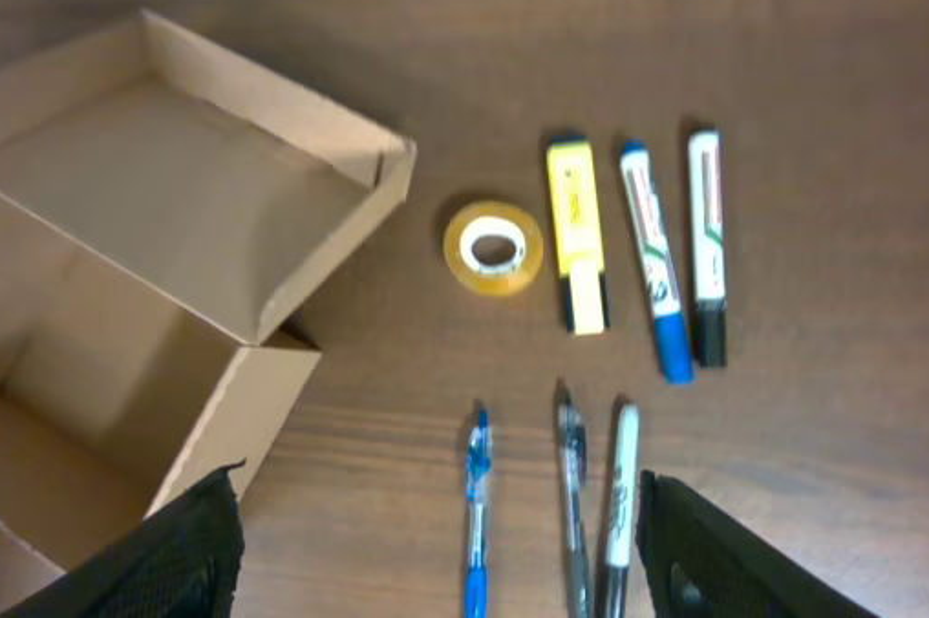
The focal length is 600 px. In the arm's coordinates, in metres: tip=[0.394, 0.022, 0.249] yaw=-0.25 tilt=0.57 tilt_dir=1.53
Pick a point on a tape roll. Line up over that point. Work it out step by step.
Tape roll: pixel (489, 218)
Where the gripper would land: (506, 403)
Error right in the picture ~ -0.008 m
Error up in the picture ~ 0.106 m
Picture right, in the arm's axes = (cos(yaw), sin(yaw)) = (cos(-0.25), sin(-0.25)) = (0.969, -0.247)
Picture up, in the arm's axes = (-sin(yaw), cos(yaw)) = (0.247, 0.969)
Move = error right * picture right + error up * picture up = -0.008 * (0.969, -0.247) + 0.106 * (0.247, 0.969) = (0.018, 0.105) m
New position = tip + move = (0.394, 0.022) + (0.018, 0.105) = (0.412, 0.127) m
Distance to move = sqrt(0.018**2 + 0.105**2) = 0.107 m
Already lined up (within 0.02 m)? 0.107 >= 0.02, so no
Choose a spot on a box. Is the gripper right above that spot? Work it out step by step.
Box: pixel (167, 189)
Where the gripper would land: (506, 403)
Error right in the picture ~ -0.180 m
Error up in the picture ~ 0.116 m
Picture right, in the arm's axes = (cos(yaw), sin(yaw)) = (cos(-0.25), sin(-0.25)) = (0.969, -0.247)
Picture up, in the arm's axes = (-sin(yaw), cos(yaw)) = (0.247, 0.969)
Move = error right * picture right + error up * picture up = -0.180 * (0.969, -0.247) + 0.116 * (0.247, 0.969) = (-0.146, 0.157) m
New position = tip + move = (0.394, 0.022) + (-0.146, 0.157) = (0.248, 0.179) m
Distance to move = sqrt((-0.146)**2 + 0.157**2) = 0.214 m
Lined up (within 0.02 m)? 0.214 >= 0.02, so no
